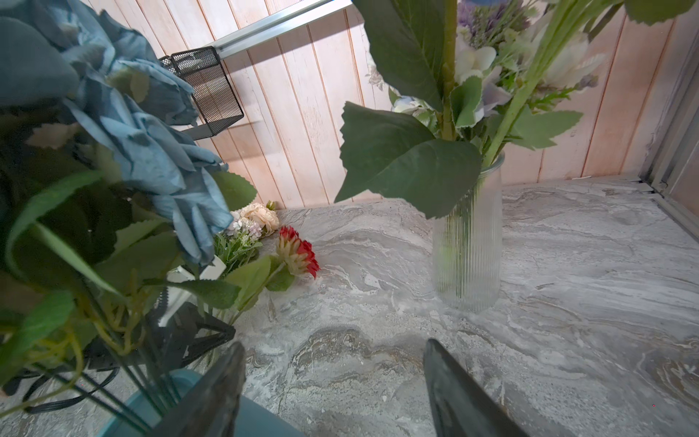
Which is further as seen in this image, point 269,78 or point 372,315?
point 269,78

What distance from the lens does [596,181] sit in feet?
1.42

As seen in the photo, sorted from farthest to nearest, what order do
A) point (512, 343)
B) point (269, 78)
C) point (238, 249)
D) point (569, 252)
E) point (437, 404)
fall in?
point (269, 78) > point (238, 249) > point (569, 252) > point (512, 343) > point (437, 404)

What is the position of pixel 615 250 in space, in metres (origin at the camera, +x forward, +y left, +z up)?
(0.335, -0.390, -0.047)

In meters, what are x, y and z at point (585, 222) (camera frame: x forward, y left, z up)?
(0.380, -0.395, -0.012)

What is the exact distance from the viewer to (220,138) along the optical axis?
65.6 centimetres

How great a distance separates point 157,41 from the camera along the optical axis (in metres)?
0.55

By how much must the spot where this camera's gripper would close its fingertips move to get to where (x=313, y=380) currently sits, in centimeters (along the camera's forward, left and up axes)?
(23.1, 2.4, -15.8)

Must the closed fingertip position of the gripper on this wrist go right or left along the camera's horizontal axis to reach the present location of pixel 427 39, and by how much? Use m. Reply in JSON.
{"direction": "right", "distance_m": 0.058}

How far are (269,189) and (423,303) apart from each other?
508mm

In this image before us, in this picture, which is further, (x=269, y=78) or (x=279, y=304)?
(x=269, y=78)

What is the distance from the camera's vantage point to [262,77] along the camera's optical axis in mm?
535

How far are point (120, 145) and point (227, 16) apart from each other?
522 mm

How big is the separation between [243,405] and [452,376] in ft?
0.22

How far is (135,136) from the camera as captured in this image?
0.342ft

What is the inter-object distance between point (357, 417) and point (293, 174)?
51.2cm

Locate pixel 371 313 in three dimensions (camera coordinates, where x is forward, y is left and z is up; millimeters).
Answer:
(373, -60, -143)

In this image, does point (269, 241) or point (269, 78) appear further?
point (269, 241)

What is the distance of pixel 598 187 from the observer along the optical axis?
42.2cm

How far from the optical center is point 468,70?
0.549 feet

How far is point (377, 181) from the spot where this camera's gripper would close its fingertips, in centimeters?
7.6

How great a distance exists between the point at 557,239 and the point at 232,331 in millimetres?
511

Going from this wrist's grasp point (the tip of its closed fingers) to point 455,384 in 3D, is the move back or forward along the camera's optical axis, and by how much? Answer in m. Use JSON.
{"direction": "back", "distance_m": 0.023}

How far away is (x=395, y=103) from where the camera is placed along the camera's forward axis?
203 mm

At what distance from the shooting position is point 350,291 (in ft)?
1.36

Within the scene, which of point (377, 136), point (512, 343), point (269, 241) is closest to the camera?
point (377, 136)

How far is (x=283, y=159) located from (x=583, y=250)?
0.60 metres
